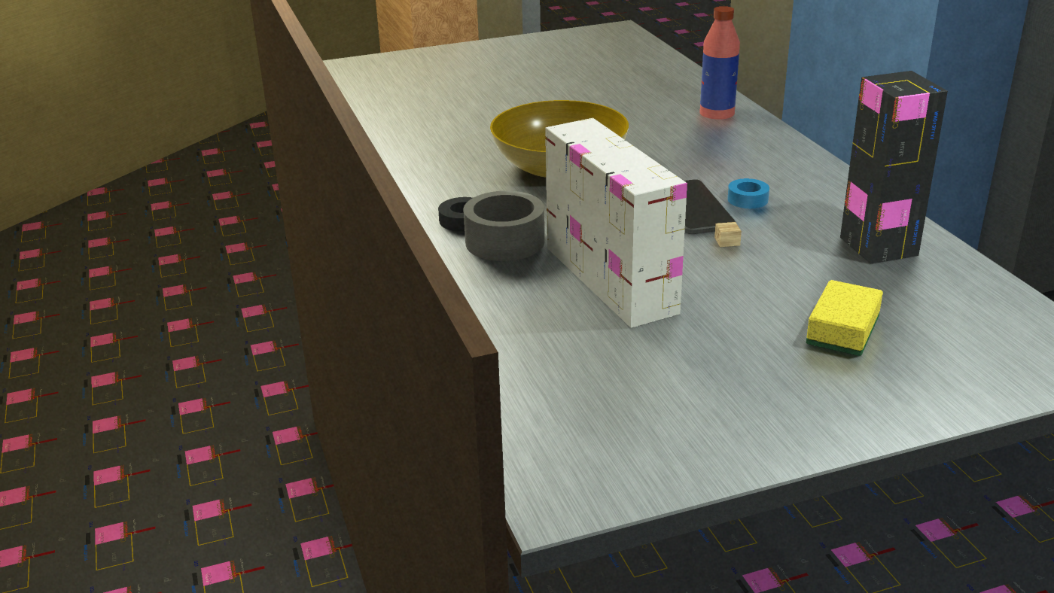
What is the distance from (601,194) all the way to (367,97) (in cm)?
77.5

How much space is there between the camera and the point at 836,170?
157.6 centimetres

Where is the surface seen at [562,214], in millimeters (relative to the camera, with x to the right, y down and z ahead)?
(43, -98, 1326)

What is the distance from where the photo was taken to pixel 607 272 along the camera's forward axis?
125.0 cm

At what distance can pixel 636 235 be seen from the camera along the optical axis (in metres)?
1.174

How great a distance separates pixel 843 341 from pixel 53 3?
2815 millimetres

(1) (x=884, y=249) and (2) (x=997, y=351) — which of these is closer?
(2) (x=997, y=351)

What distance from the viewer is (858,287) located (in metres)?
1.230

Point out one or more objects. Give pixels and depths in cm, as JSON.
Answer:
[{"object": "bottle", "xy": [720, 66], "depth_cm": 170.8}]

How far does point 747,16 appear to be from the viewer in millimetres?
3333

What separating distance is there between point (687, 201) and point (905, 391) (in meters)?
0.460

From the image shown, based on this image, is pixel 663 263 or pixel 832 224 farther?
pixel 832 224

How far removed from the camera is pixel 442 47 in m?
2.092

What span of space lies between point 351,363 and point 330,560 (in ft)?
2.218

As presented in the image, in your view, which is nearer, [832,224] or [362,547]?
[832,224]

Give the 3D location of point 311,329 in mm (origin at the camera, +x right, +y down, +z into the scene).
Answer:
(-398, 62, 2054)

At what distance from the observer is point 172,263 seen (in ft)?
10.090

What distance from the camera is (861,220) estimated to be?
4.409 ft
